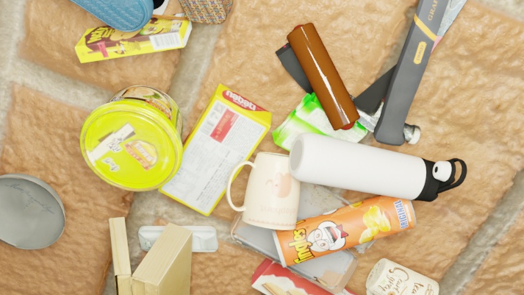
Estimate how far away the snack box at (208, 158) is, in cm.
101.8
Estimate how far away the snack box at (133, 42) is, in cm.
91.2
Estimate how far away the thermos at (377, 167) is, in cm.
94.7
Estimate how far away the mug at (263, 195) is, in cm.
98.8
